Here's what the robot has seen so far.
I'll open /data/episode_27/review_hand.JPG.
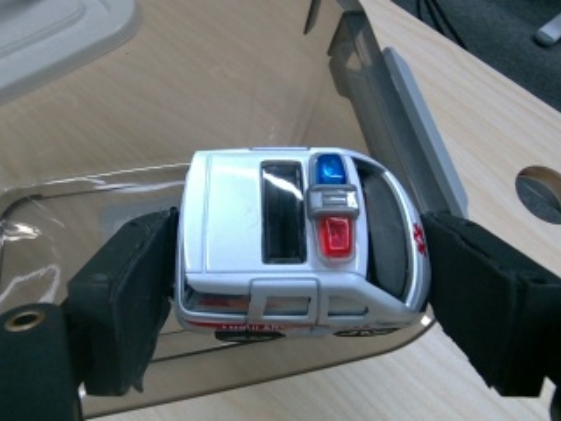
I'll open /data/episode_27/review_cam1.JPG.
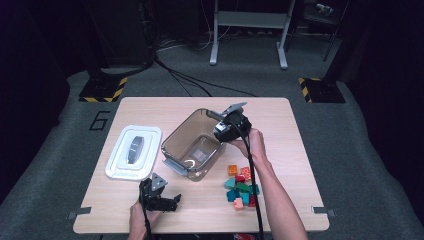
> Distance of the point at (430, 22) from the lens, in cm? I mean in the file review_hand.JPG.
134.6 cm, roughly.
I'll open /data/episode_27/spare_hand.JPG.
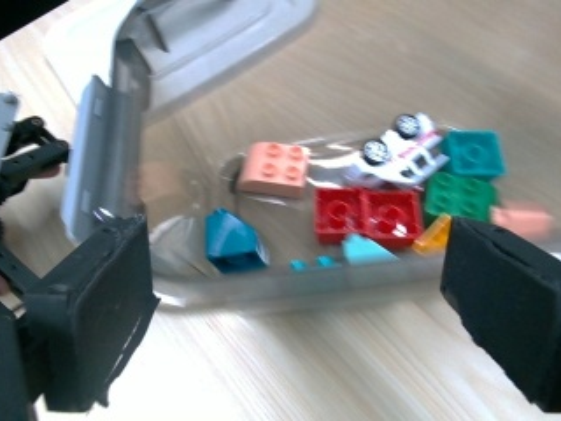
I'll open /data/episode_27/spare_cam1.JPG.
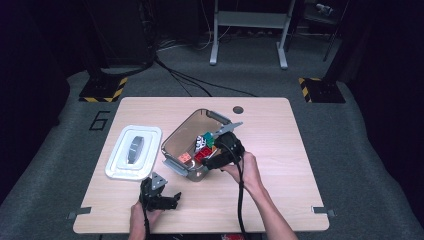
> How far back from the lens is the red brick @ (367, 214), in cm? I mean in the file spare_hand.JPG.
Roughly 23.9 cm from the viewpoint.
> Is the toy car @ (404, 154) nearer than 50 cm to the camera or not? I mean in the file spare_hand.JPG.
Yep.
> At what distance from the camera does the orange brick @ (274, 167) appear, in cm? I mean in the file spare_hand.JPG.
26.6 cm from the camera.
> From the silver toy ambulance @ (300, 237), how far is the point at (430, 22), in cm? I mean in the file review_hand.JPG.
Estimated: 151.7 cm.
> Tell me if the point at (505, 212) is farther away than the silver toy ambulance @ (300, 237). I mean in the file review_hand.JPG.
Yep.
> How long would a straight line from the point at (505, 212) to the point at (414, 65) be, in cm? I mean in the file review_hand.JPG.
Best guess: 14.8 cm.
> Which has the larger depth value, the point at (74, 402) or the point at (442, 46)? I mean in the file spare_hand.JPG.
It would be the point at (442, 46).
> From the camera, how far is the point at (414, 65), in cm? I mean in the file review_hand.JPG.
Somewhere near 33.9 cm.
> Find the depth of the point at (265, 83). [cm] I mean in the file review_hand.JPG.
Roughly 30.8 cm from the viewpoint.
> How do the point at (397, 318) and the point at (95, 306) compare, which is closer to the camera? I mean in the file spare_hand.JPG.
The point at (95, 306), it seems.
